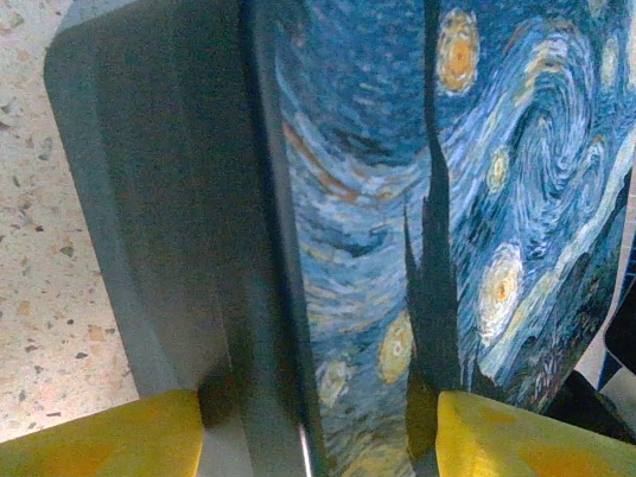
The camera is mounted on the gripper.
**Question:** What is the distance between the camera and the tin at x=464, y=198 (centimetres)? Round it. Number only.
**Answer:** 9

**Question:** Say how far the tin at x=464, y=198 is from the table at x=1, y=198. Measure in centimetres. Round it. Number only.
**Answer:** 10

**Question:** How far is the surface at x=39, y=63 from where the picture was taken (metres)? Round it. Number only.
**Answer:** 0.10

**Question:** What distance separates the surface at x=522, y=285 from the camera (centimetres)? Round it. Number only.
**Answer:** 12

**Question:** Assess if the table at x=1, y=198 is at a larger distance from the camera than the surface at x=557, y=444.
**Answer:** yes

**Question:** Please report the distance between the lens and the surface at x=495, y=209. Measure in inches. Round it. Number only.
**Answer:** 4

